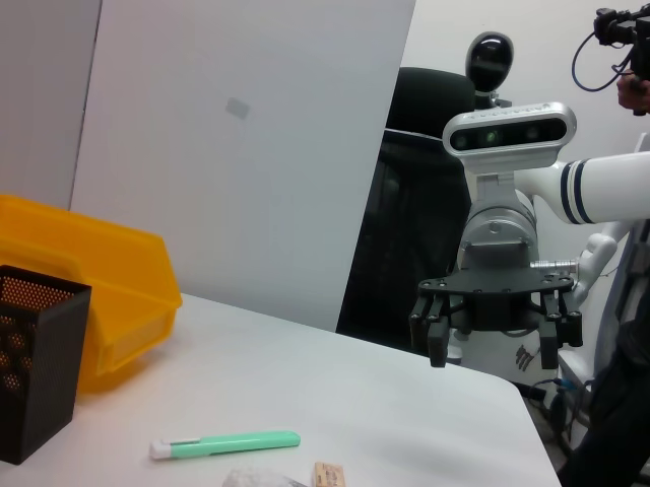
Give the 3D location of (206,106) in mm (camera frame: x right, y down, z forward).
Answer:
(-147, -187, 822)

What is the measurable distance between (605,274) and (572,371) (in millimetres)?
434

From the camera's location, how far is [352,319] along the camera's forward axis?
1845 millimetres

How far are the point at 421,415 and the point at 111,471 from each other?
318 mm

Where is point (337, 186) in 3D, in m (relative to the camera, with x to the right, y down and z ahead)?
(0.027, -0.083, 0.843)

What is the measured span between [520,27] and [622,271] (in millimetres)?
1032

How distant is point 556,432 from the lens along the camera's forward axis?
8.132 feet

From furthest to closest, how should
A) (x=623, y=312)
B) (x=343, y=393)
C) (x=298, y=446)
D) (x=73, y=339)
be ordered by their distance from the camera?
1. (x=623, y=312)
2. (x=343, y=393)
3. (x=298, y=446)
4. (x=73, y=339)

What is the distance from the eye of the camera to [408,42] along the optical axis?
236.2cm

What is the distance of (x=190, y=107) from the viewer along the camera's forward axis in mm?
822

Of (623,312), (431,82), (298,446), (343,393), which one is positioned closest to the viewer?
(298,446)

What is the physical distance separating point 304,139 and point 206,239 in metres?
0.194

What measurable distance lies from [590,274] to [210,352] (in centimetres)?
195.7

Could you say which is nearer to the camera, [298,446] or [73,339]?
[73,339]

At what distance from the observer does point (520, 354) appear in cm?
246.2

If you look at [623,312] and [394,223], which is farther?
[623,312]

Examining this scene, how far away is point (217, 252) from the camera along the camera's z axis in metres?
0.863

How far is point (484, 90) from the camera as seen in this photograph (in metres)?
2.195

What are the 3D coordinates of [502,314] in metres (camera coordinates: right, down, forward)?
(0.134, 0.049, 0.453)

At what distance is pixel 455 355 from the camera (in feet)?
7.963

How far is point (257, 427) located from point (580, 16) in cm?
231.4

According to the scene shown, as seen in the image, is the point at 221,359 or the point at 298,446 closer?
the point at 298,446

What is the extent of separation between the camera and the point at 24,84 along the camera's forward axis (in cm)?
68.2
